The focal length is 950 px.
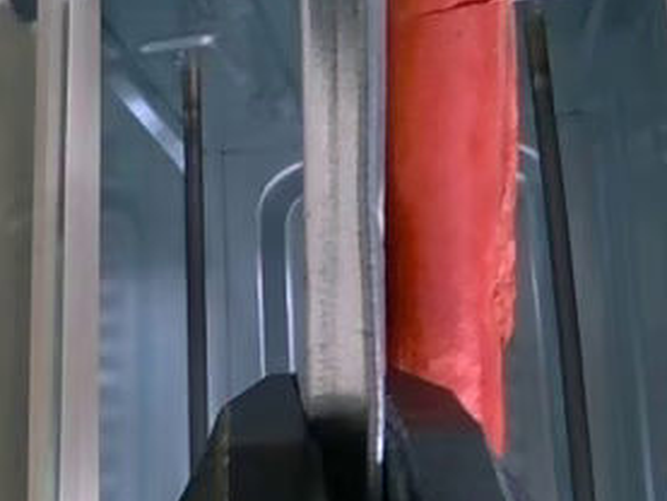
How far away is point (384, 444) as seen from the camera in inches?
2.87

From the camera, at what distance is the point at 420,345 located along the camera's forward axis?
3.98 inches

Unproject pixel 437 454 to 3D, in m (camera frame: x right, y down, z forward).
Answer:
(0.008, 0.015, 0.071)

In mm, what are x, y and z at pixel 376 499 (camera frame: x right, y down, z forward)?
(3, 19, 72)

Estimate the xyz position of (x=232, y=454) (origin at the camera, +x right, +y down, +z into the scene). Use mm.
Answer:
(-8, 16, 72)

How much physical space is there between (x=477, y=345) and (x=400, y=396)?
0.027 meters

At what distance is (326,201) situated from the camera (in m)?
0.075

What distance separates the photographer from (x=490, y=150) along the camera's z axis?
0.350 feet

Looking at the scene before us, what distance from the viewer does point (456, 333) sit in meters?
0.102

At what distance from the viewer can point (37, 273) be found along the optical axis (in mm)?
221

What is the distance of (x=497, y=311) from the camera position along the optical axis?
108mm

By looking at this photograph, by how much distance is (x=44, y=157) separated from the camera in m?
0.227

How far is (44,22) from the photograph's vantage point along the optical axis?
239mm
